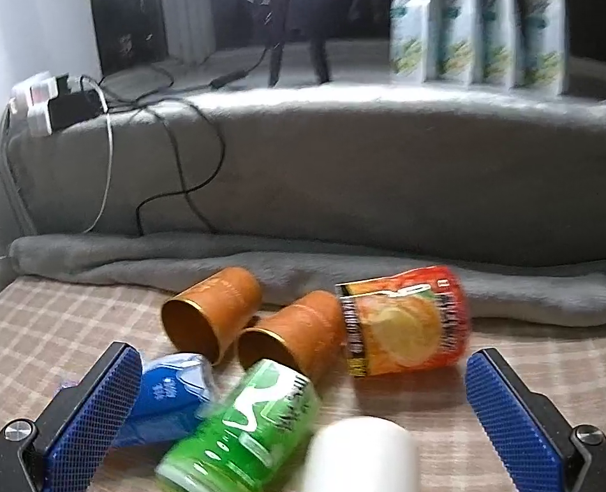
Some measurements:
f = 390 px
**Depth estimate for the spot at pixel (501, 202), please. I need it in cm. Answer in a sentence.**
The camera is separated from the spot at pixel (501, 202) by 35.0 centimetres.

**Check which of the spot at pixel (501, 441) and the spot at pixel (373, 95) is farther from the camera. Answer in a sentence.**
Between the spot at pixel (501, 441) and the spot at pixel (373, 95), the one lying at greater depth is the spot at pixel (373, 95).

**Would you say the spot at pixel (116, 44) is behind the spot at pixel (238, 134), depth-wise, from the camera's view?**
yes

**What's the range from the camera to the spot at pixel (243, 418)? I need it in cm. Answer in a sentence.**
The distance between the lens and the spot at pixel (243, 418) is 23.1 centimetres.

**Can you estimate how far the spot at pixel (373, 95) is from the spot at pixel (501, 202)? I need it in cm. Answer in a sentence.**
The distance from the spot at pixel (501, 202) to the spot at pixel (373, 95) is 16.1 centimetres.

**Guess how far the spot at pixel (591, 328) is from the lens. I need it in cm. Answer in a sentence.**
The camera is separated from the spot at pixel (591, 328) by 31.7 centimetres.

